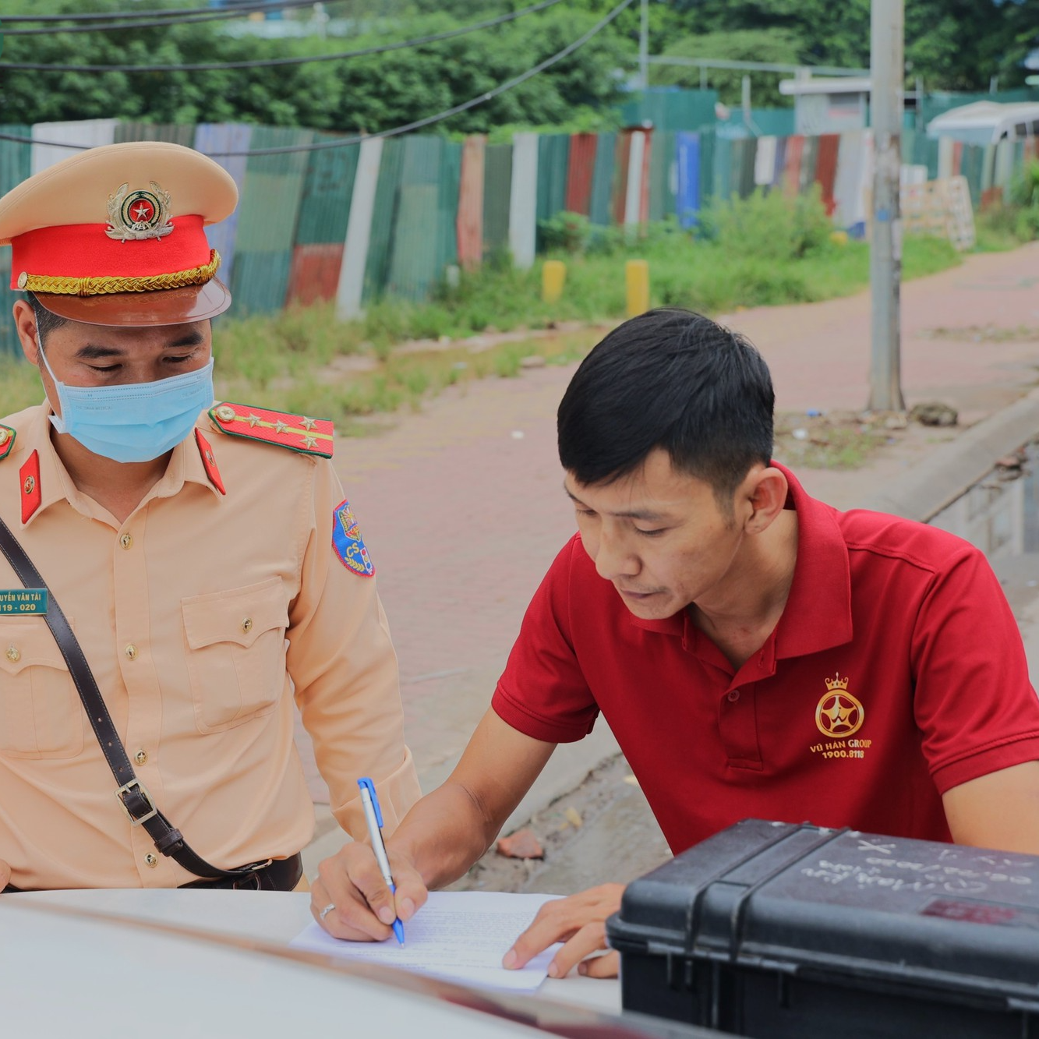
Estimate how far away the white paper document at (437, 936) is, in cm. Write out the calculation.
Opposite edges: (292, 940), (555, 948)
Actual size ≈ 33.2 cm
Size in pixels = √((555 − 292)² + (948 − 940)²) = 263 px
Focal length ≈ 1540 px
Distance = focal length × actual size ÷ size in pixels = 1540 × 33.2 ÷ 263 = 194.4 cm
